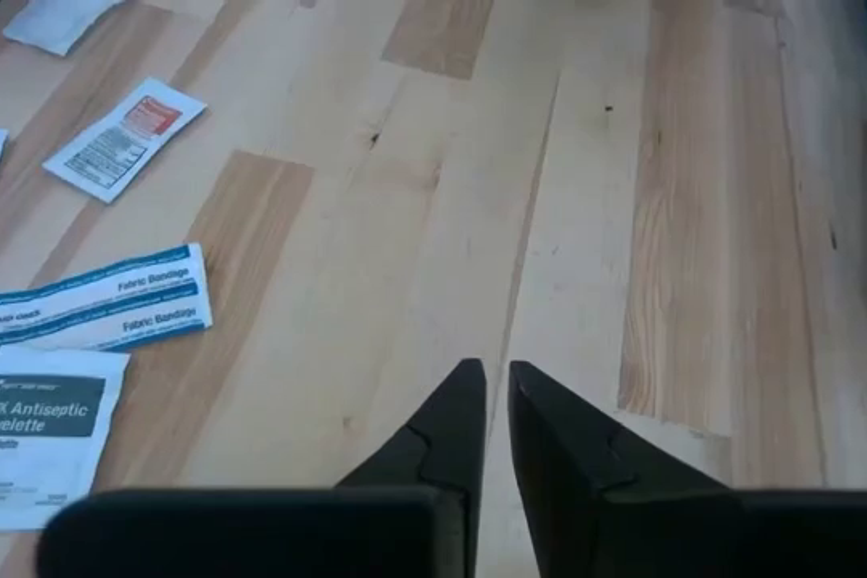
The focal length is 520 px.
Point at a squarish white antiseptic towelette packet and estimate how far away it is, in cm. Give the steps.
Location: (20, 440)
Endpoints: (23, 528), (33, 350)
Apparent size = √((33 - 23)² + (528 - 350)²) = 178 px
True size ≈ 5.7 cm
Distance from the camera = focal length × true size / apparent size = 520 × 5.7 / 178 = 16.7 cm
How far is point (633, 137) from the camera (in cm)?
25.2
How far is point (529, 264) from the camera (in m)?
0.214
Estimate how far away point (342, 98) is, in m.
0.245
